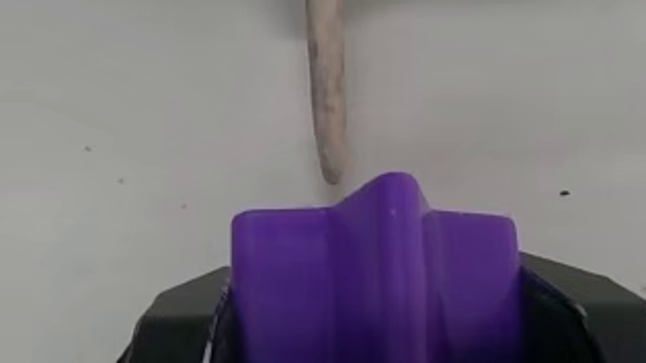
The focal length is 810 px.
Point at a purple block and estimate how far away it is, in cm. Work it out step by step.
Position in the image: (374, 300)
Edges: (243, 341), (518, 318)
Span in pixels = sqrt((518 - 243)**2 + (341 - 318)**2) = 276 px
Physical span ~ 2.9 cm
Distance from the camera = focal length * physical span / span in pixels = 810 * 2.9 / 276 = 8.5 cm
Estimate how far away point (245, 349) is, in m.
0.08
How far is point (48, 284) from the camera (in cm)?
10.8
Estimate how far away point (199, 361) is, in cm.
7.2
